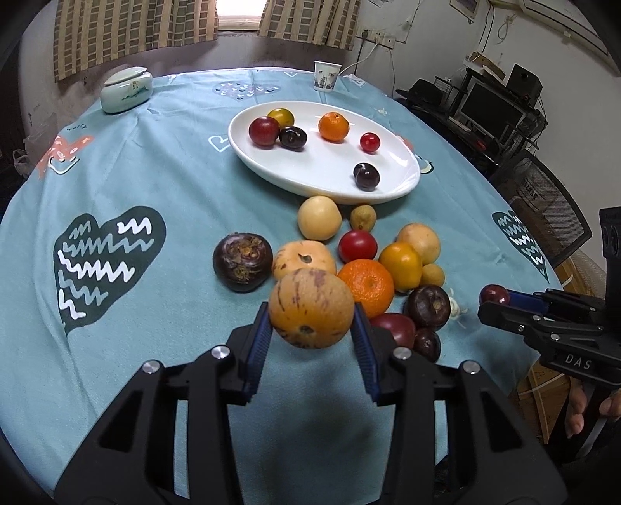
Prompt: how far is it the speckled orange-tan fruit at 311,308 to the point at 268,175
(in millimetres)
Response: 152mm

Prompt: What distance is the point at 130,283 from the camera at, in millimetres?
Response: 148mm

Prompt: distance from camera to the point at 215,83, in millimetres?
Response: 466mm

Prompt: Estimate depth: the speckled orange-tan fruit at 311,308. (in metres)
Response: 0.098m

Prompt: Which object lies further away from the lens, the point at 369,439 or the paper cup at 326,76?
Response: The paper cup at 326,76

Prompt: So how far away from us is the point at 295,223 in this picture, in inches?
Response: 8.7in

